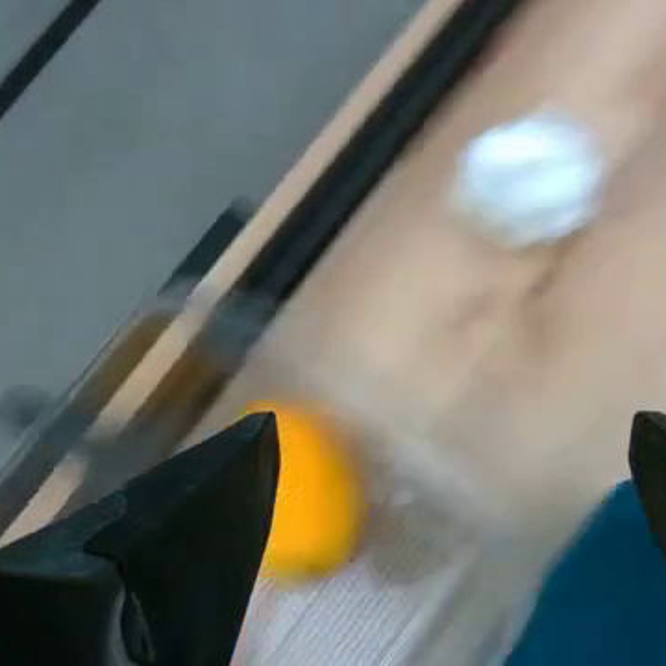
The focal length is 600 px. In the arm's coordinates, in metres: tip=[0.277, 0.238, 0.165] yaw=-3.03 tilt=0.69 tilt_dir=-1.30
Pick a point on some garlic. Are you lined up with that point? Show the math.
Garlic: at (531, 176)
Where the gripper would land if lowered straight down: (473, 505)
Gap right in the image ≈ 0.031 m
Gap up in the image ≈ 0.132 m
Image right, in the arm's axes = (cos(yaw), sin(yaw)) = (cos(-3.03), sin(-3.03)) = (-0.994, -0.111)
Image up, in the arm's axes = (-sin(yaw), cos(yaw)) = (0.111, -0.994)
Move = gap right × image right + gap up × image up = 0.031 × (-0.994, -0.111) + 0.132 × (0.111, -0.994) = (-0.016, -0.135) m
New position = tip + move = (0.277, 0.238) + (-0.016, -0.135) = (0.261, 0.103) m
Length of the move = √((-0.016)² + (-0.135)²) = 0.136 m
Lined up (within 0.02 m)? 0.136 ≥ 0.02, so no
